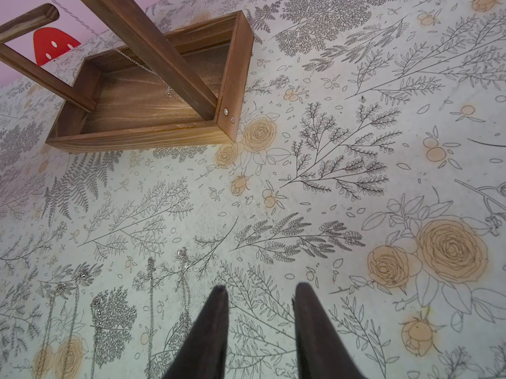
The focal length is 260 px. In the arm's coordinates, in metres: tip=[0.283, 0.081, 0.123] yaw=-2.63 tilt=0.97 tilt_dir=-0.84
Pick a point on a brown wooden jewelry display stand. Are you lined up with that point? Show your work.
Brown wooden jewelry display stand: at (120, 112)
Where the gripper would land if lowered vertically: (306, 298)
Gap right in the image ≈ -0.237 m
Gap up in the image ≈ 0.207 m
Image right, in the arm's axes = (cos(yaw), sin(yaw)) = (cos(-2.63), sin(-2.63)) = (-0.872, -0.490)
Image up, in the arm's axes = (-sin(yaw), cos(yaw)) = (0.490, -0.872)
Move = gap right × image right + gap up × image up = -0.237 × (-0.872, -0.490) + 0.207 × (0.490, -0.872) = (0.308, -0.064) m
New position = tip + move = (0.283, 0.081) + (0.308, -0.064) = (0.591, 0.017) m
Length of the move = √(0.308² + (-0.064)²) = 0.315 m
Lined up (within 0.02 m)? 0.315 ≥ 0.02, so no
